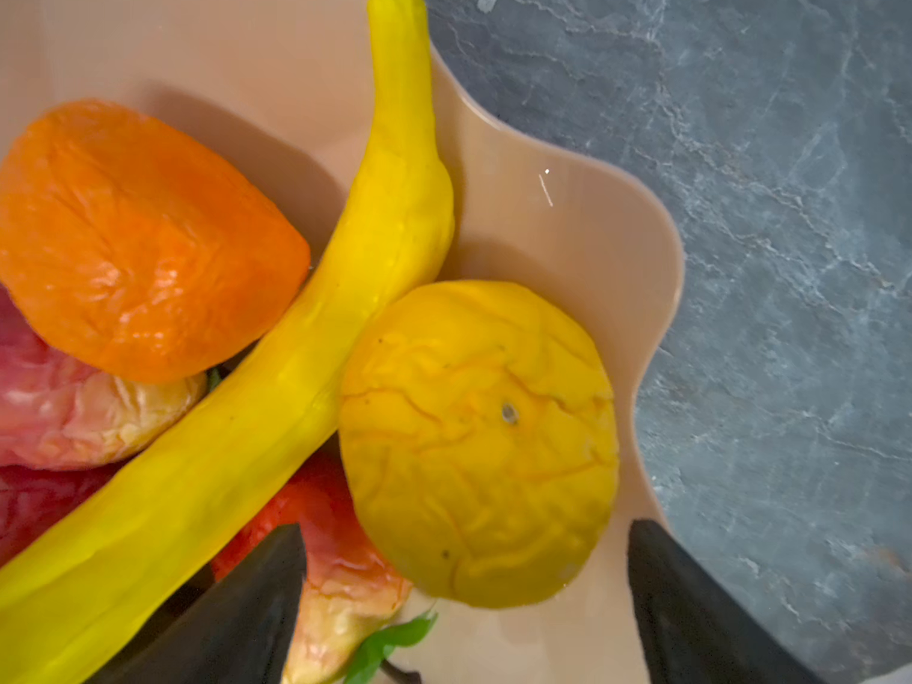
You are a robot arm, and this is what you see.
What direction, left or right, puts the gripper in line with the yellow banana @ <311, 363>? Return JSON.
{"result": "left"}

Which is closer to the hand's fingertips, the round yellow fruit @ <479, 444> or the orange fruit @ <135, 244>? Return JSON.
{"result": "round yellow fruit"}

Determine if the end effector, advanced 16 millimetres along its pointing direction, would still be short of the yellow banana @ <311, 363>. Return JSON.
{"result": true}

